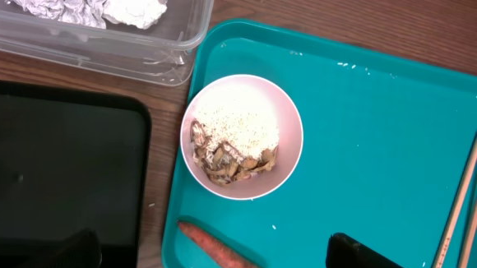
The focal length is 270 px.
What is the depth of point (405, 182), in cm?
33.3
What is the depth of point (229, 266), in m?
0.286
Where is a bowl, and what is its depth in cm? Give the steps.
Location: (252, 188)
Edges: (241, 75), (241, 199)
Size in the image = 199 - 75 = 124 px
Real size ≈ 12.1 cm
Distance from the camera = focal length × real size / size in the image = 270 × 12.1 / 124 = 26.3 cm
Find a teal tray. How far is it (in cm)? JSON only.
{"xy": [386, 106], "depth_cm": 32.5}
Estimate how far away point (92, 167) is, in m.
0.283
